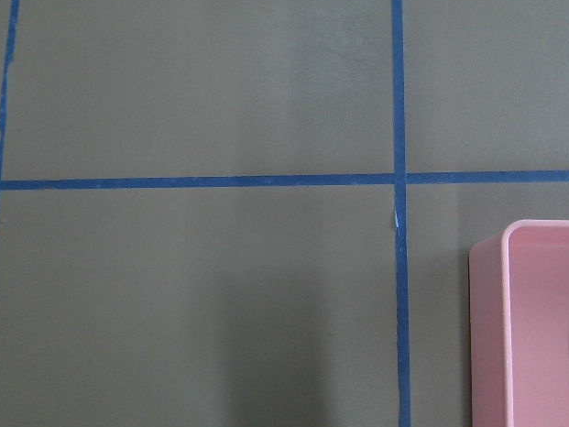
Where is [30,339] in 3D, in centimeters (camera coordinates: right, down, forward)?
(-24.7, 12.3, 41.3)

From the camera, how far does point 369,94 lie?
15.68 inches

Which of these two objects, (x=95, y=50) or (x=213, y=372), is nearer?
(x=213, y=372)

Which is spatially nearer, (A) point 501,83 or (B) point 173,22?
(A) point 501,83

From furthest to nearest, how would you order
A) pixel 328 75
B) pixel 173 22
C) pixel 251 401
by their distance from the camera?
pixel 173 22, pixel 328 75, pixel 251 401

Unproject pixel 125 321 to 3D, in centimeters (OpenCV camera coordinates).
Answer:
(-15.0, 10.2, 40.3)

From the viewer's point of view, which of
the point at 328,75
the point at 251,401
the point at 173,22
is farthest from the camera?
the point at 173,22

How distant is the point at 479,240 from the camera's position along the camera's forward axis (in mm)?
371

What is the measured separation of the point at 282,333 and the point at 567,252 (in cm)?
25.6

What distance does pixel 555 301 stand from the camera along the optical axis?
0.356 metres

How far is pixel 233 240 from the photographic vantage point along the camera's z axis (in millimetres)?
399

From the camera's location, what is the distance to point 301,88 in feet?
1.336

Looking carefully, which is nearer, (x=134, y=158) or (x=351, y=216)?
(x=351, y=216)

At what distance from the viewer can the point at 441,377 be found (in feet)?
1.189

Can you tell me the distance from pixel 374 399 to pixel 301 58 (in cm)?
32.1

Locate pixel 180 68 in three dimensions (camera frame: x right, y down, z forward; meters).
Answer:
(-0.104, -0.146, 0.426)

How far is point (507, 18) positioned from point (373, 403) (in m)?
0.370

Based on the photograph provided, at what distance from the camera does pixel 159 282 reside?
403mm

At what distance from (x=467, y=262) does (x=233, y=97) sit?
0.874 ft

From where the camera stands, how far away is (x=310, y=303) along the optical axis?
383mm

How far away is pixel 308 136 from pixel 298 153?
0.063 feet

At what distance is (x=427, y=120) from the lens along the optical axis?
38.9 centimetres

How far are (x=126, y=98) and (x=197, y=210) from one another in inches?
5.44
